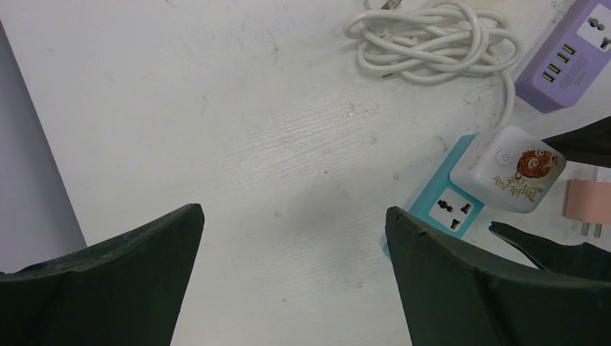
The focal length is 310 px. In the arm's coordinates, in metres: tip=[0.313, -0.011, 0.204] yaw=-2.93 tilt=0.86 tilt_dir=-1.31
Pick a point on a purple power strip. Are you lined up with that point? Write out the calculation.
Purple power strip: at (565, 66)
Spot straight below the gripper: (310, 188)
Error right in the image: about 0.246 m
Error up in the image: about 0.121 m
Image right, in the arm's axes = (cos(yaw), sin(yaw)) = (cos(-2.93), sin(-2.93)) = (-0.978, -0.210)
Image up, in the arm's axes = (-sin(yaw), cos(yaw)) = (0.210, -0.978)
Move = error right * image right + error up * image up = 0.246 * (-0.978, -0.210) + 0.121 * (0.210, -0.978) = (-0.215, -0.170) m
Goal = tip + move = (0.313, -0.011) + (-0.215, -0.170) = (0.098, -0.181) m
Length of the move = sqrt((-0.215)^2 + (-0.170)^2) = 0.274 m
Lined up (within 0.02 m)? 0.274 >= 0.02, so no
